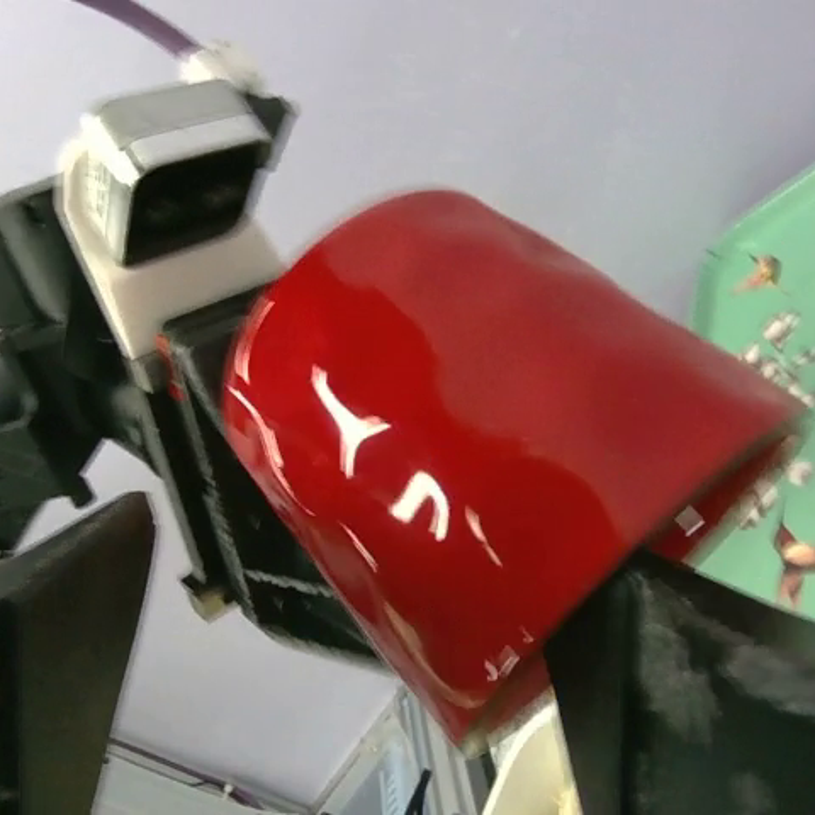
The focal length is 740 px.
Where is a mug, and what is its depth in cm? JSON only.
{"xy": [496, 476], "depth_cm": 11.1}
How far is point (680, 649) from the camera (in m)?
0.08
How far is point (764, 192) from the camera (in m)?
0.64
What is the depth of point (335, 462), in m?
0.12
